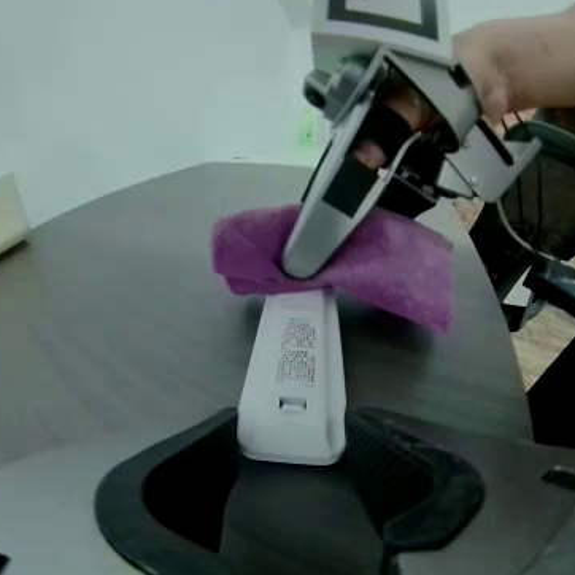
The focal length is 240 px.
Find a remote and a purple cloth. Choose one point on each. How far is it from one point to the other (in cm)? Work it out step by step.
Remote: at (293, 359), depth: about 10.8 cm
Purple cloth: at (353, 261), depth: about 14.3 cm
Difference across the image: about 6.3 cm
Depth difference = 14.3 - 10.8 = 3.5 cm
Total distance = sqrt(difference across the image^2 + depth difference^2) = sqrt(6.3^2 + 3.5^2) = 7.2 cm
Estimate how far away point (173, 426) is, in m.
0.11
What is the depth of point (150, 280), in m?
0.21
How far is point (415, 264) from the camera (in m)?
0.14
